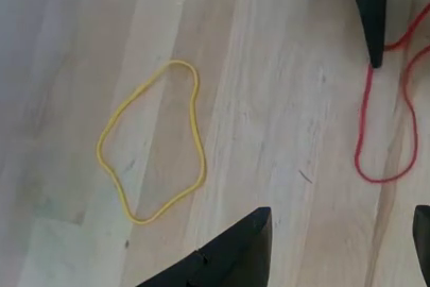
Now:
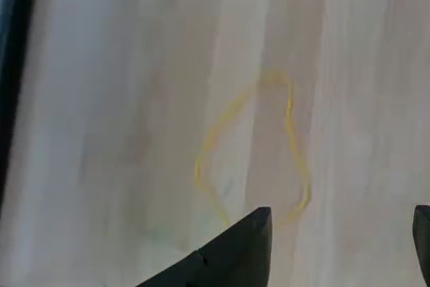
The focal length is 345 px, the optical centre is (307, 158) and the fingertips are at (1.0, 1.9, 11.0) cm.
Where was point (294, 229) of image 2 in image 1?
[188, 208]
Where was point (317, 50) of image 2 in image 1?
[225, 44]
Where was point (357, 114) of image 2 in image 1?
[254, 105]
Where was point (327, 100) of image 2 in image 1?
[229, 91]
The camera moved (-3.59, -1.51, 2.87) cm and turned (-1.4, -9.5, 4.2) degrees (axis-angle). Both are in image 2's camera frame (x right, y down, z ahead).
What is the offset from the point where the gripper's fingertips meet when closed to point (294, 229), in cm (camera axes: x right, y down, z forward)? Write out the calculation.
In image 1: (188, 208)
Lens distortion: small
Without the rotation = (188, 208) rotated by (1.4, 9.5, -4.2) degrees = (253, 204)
Parallax in x = 253 − 294 = -41 px
Pixels from centre = 253 − 307 = -54 px
Depth = (focal length × move right − pixels from centre × move ahead) ÷ parallax = (345 × (-3.59) − (-54) × 2.87) ÷ (-41) = (-1238.55 − (-154.98)) ÷ (-41) = -1083.57 ÷ (-41) = 26.4 cm
Right of the camera = (x − centre x) × depth ÷ focal length = (294 − 307) × 26.4 ÷ 345 = -1.0 cm
Down from the camera = (y − centre y) × depth ÷ focal length = (229 − 158) × 26.4 ÷ 345 = 5.4 cm
Offset = (right, down, depth) − fingertips = (-1.0, 5.4, 26.4) − (1.0, 1.9, 11.0) = (-2.0, 3.5, 15.4) cm
Between the fingers? no
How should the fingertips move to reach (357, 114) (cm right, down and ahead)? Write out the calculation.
In image 1: (254, 105)
Lens distortion: small
Without the rotation = (254, 105) rotated by (1.4, 9.5, -4.2) degrees = (307, 99)
Parallax in x = 307 − 357 = -50 px
Pixels from centre = 307 − 307 = 0 px
Depth = (focal length × move right − pixels from centre × move ahead) ÷ parallax = (345 × (-3.59) − 0 × 2.87) ÷ (-50) = (-1238.55 − 0) ÷ (-50) = -1238.55 ÷ (-50) = 24.8 cm
Right of the camera = (x − centre x) × depth ÷ focal length = (357 − 307) × 24.8 ÷ 345 = 3.6 cm
Down from the camera = (y − centre y) × depth ÷ focal length = (114 − 158) × 24.8 ÷ 345 = -3.2 cm
Offset = (right, down, depth) − fingertips = (3.6, -3.2, 24.8) − (1.0, 1.9, 11.0) = (2.6, -5.1, 13.8) cm
Between the fingers? no
